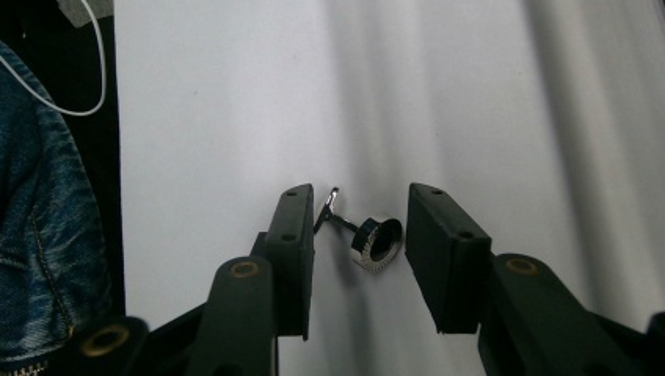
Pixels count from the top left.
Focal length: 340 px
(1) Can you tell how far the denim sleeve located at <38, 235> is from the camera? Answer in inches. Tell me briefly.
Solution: About 7 in.
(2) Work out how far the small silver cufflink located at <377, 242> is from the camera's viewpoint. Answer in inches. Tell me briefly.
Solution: The small silver cufflink located at <377, 242> sits about 4 in away.
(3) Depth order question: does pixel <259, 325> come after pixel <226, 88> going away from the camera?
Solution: no
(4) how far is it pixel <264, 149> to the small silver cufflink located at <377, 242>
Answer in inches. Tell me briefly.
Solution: Best guess: 2 in.
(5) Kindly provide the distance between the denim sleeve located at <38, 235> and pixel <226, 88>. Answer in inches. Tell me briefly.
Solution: The distance is about 5 in.
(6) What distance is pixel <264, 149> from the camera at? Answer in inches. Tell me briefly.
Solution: Its depth is about 5 in.
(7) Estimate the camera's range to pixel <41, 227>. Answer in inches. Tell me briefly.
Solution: Around 7 in.
